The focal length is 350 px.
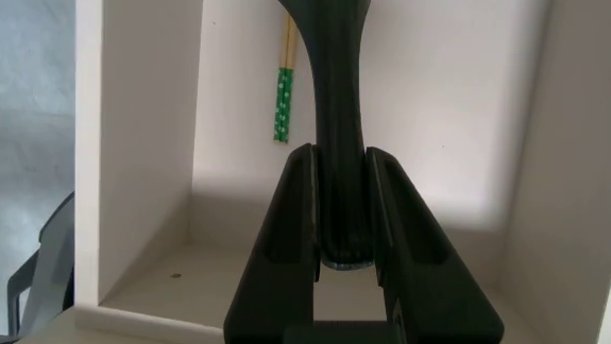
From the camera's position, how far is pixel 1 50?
0.800 meters

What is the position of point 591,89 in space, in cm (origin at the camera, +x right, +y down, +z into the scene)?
(21.2, -6.1, 24.8)

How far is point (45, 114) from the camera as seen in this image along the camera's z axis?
795 millimetres

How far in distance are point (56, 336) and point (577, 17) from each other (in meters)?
0.457

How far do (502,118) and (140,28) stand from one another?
32.7 centimetres

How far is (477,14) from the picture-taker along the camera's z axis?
31.8 centimetres

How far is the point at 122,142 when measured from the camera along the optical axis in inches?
10.34

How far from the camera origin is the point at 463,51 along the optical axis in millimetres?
325

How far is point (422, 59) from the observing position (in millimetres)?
331

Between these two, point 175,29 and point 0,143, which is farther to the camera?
point 0,143

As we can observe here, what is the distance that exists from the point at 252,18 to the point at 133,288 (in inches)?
10.65

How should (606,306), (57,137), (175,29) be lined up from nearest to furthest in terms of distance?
(606,306), (175,29), (57,137)

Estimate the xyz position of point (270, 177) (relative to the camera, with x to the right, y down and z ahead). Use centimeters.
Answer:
(-3.7, 0.6, 37.2)

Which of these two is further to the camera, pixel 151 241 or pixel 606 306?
pixel 151 241

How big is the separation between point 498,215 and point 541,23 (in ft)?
0.608

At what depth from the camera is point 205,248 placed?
1.243 feet

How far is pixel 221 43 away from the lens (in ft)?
1.165
